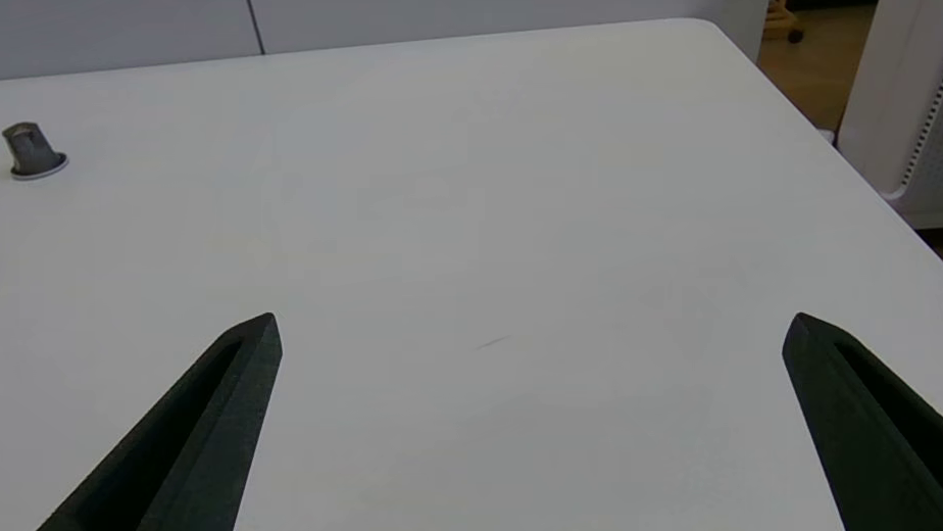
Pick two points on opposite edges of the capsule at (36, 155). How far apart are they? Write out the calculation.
Real span ≈ 3.7 cm
Edges: (28, 121), (42, 176)
Span in the image = √((42 - 28)² + (176 - 121)²) = 57 px
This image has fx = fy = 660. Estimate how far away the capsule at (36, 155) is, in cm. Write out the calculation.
Distance from the camera = focal length · real span / span in the image = 660 · 3.7 / 57 = 42.8 cm
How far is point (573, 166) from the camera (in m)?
0.430
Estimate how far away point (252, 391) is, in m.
0.118
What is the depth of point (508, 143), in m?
0.454
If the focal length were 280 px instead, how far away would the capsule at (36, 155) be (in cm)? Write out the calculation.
Distance from the camera = focal length · real span / span in the image = 280 · 3.7 / 57 = 18.2 cm
